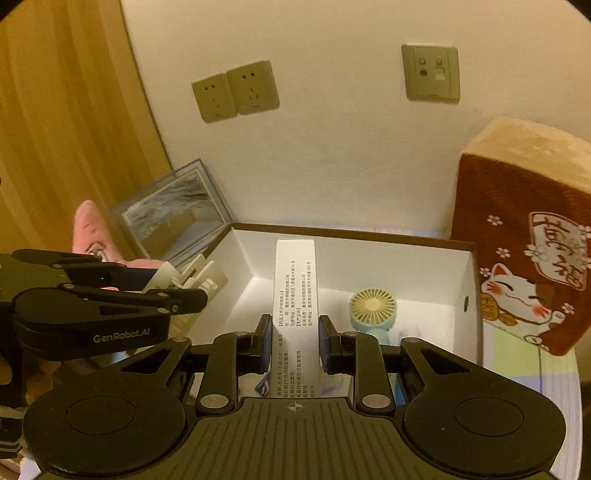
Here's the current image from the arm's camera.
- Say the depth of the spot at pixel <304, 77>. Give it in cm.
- 37.6 centimeters
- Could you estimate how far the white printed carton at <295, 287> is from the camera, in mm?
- 146 millimeters
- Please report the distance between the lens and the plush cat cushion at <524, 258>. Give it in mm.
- 226 millimeters
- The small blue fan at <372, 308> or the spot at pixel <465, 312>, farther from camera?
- the small blue fan at <372, 308>
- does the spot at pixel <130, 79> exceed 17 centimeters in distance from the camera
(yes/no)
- yes
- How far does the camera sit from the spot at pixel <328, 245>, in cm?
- 35.8 centimeters
